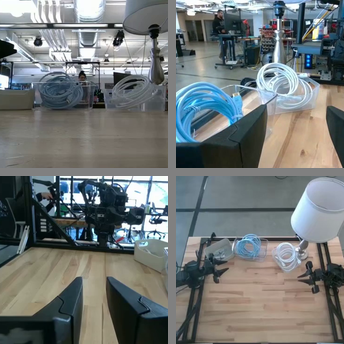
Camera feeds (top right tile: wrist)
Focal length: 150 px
[request] Which sits further from the lens, point (203, 123) or point (266, 10)?
[reply] point (266, 10)
[request] Does the camera see point (285, 129) at a greater distance than point (245, 123)? Yes or no?
[reply] Yes.
[request] Camera-to-point (284, 151) range in inches?
[reply] 11.7
[request] Which one is farther, camera-wise: point (203, 26) or point (321, 77)?
[reply] point (203, 26)
[request] What's the distance between point (285, 129) and point (321, 77) in inches?
[reply] 16.0
